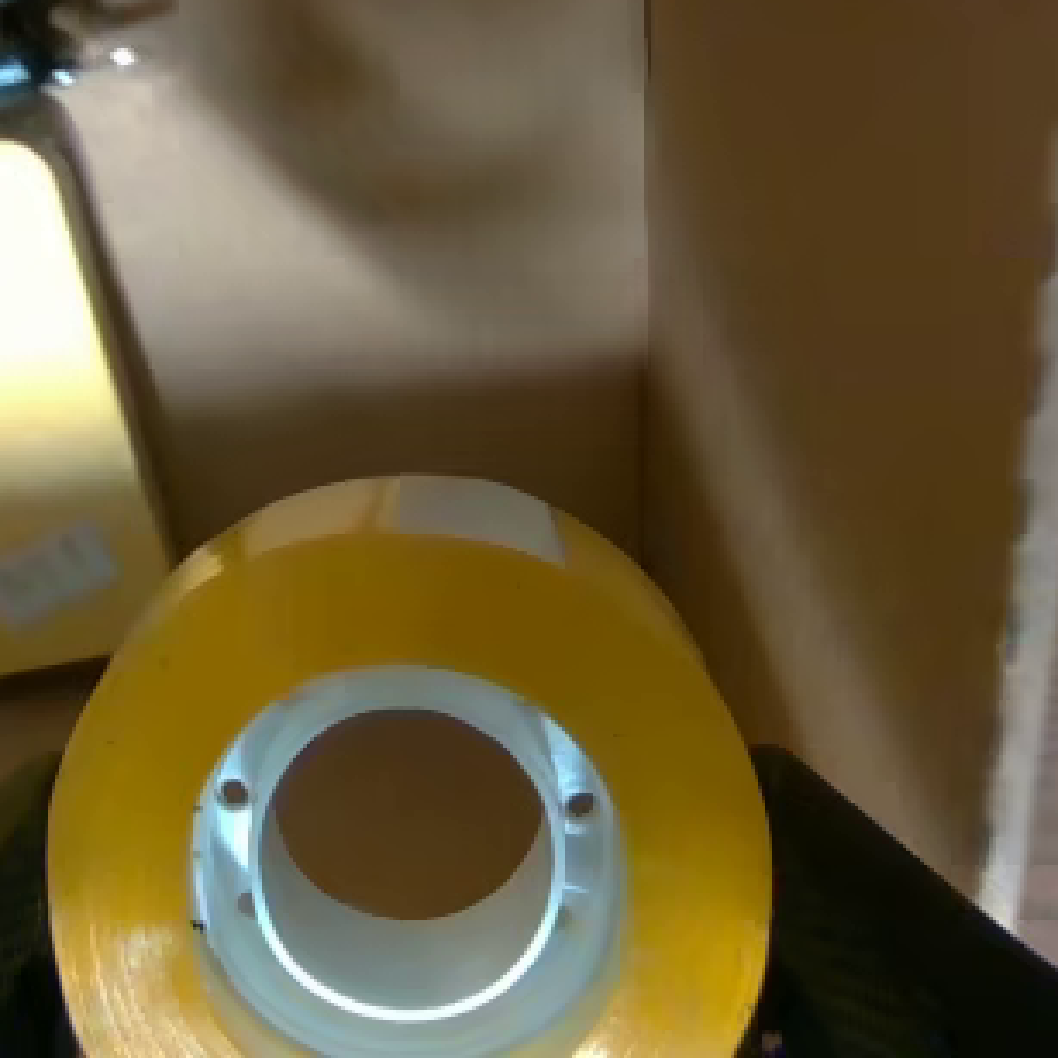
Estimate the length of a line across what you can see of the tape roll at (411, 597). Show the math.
True span ≈ 4.3 cm
Edges: (63, 767), (745, 764)
Apparent span = √((745 - 63)² + (767 - 764)²) = 682 px
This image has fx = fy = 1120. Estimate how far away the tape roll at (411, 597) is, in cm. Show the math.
Depth = focal length × true span / apparent span = 1120 × 4.3 / 682 = 7.1 cm
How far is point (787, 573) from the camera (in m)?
0.129
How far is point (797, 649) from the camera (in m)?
0.128
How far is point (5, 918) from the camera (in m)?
0.073
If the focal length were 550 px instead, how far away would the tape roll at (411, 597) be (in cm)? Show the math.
Depth = focal length × true span / apparent span = 550 × 4.3 / 682 = 3.5 cm
